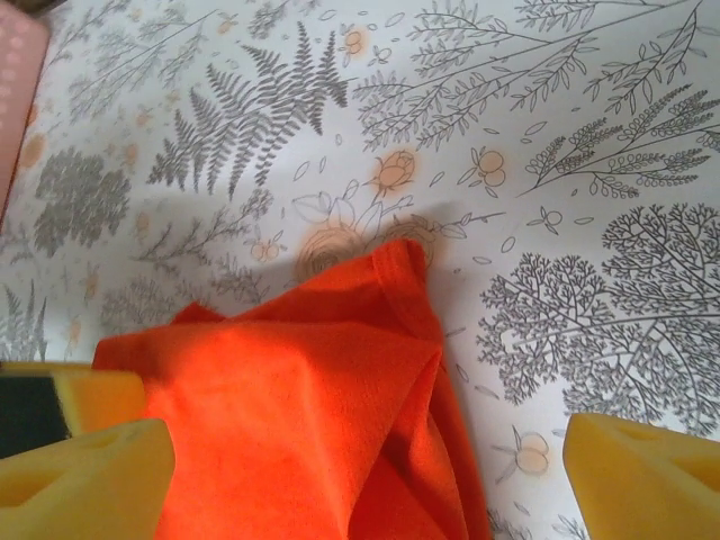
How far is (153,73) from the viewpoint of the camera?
0.32 m

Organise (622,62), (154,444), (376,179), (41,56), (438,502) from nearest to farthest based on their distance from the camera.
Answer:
(154,444)
(438,502)
(622,62)
(376,179)
(41,56)

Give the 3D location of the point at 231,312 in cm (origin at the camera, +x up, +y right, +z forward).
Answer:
(-2.4, -7.3, 24.4)

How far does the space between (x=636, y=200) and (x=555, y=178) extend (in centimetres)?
3.0

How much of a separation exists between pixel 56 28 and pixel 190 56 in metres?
0.20

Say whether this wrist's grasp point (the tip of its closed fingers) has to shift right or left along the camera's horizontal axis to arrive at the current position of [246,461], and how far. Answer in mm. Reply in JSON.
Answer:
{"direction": "left", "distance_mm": 49}

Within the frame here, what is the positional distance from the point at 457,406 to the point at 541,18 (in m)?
0.17

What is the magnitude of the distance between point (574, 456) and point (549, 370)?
0.08 metres

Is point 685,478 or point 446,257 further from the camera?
point 446,257

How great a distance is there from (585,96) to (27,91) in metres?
0.45

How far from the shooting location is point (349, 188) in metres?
0.22

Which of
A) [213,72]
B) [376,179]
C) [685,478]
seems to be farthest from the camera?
[213,72]

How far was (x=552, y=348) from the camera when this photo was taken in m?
0.17

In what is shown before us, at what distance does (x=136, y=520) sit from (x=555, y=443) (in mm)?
139

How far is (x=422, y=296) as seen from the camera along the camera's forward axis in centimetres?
17.8

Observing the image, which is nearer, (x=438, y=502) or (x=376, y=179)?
(x=438, y=502)

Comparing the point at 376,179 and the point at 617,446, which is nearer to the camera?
the point at 617,446

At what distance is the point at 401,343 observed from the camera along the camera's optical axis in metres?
0.15

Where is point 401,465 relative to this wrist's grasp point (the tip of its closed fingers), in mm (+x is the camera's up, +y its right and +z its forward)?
(-33, 12, 59)

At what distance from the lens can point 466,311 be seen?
0.604ft

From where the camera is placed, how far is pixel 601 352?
0.16 metres

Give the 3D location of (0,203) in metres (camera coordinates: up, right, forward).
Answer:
(0.058, -0.318, 0.381)

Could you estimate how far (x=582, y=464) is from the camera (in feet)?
0.29

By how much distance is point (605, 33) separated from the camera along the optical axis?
0.576 feet

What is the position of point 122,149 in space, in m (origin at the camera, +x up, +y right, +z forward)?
(0.088, -0.177, 0.319)

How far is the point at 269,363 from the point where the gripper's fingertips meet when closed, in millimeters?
78

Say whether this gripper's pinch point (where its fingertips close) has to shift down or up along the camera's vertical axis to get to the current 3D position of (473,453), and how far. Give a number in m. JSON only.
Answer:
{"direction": "down", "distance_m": 0.037}
